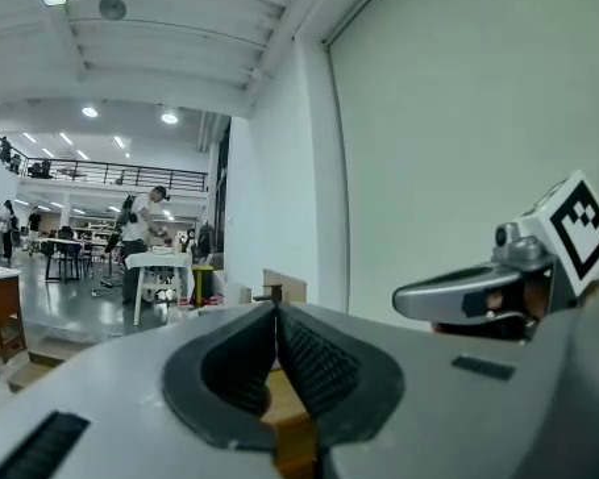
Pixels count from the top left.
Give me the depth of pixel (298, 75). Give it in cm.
About 98.8 cm from the camera.
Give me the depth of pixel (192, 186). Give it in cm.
About 564.5 cm from the camera.
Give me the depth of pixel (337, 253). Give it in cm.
About 96.6 cm from the camera.
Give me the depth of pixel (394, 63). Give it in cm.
About 66.7 cm from the camera.
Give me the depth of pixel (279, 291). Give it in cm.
About 107.2 cm from the camera.
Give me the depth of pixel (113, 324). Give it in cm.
About 149.9 cm from the camera.
